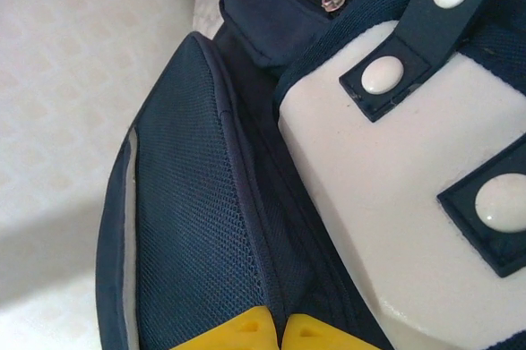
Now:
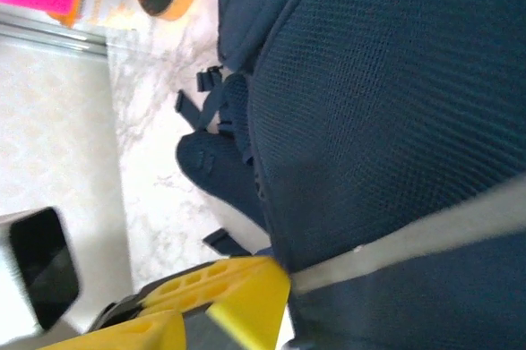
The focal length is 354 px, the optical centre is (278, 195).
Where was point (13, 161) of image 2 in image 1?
[74, 62]
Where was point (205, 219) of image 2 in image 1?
hidden
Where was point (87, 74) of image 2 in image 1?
out of view
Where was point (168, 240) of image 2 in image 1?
hidden
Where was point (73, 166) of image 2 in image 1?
[135, 82]
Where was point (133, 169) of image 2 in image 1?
hidden
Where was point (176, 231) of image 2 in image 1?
hidden
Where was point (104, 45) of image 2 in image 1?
out of view
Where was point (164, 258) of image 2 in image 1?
hidden
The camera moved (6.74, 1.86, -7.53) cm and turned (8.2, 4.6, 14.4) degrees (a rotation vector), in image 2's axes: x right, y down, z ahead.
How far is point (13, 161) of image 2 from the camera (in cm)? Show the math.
In image 1: (74, 62)
Lens distortion: small
Corrected for the turn = (74, 62) rotated by (-8.2, -4.6, -14.4) degrees = (21, 170)
Parallax in y = 170 − 161 = 9 px, too small to triangulate
Depth ≈ 57.8 cm
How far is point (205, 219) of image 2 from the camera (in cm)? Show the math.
In image 1: hidden, so can't triangulate
Depth ≈ 39.9 cm
